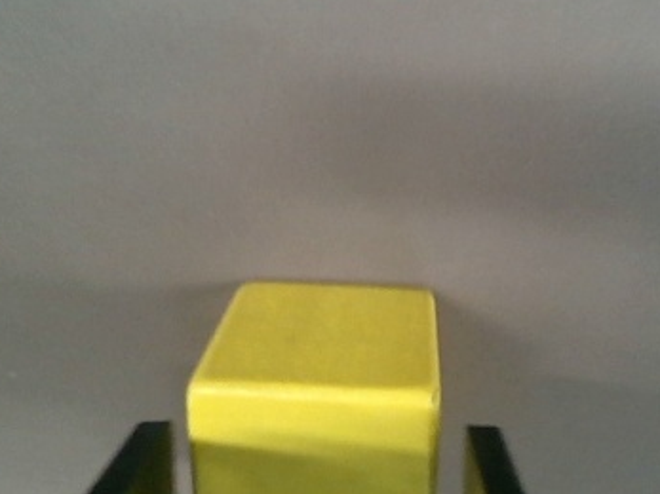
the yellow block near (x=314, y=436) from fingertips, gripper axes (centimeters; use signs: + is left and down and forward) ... 0, -1, -2
